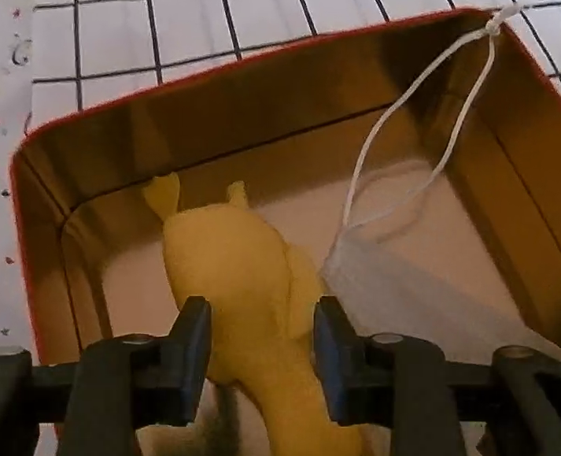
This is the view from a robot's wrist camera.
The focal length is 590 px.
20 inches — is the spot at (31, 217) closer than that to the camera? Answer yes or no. Yes.
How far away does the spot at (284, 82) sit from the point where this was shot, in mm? ~203 millimetres.
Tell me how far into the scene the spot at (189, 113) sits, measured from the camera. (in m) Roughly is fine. ~0.20 metres.
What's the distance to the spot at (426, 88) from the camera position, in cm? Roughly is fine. ~23 centimetres.
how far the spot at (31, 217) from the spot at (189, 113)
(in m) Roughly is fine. ~0.06 metres.
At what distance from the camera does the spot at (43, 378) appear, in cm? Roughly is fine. ~9 centimetres.
